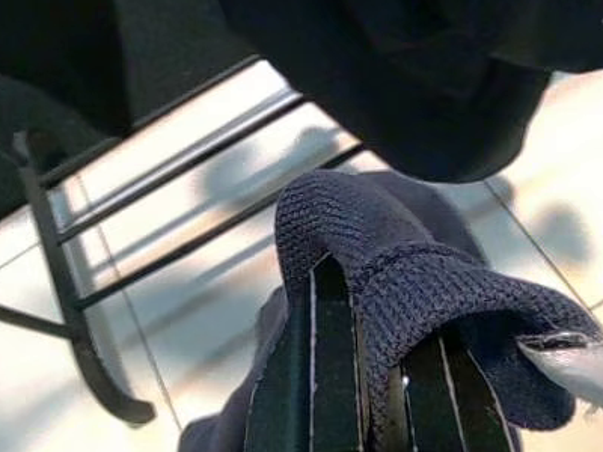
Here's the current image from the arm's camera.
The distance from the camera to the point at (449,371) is seven centimetres.
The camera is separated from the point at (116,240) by one hundred seven centimetres.
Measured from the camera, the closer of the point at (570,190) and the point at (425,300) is the point at (425,300).
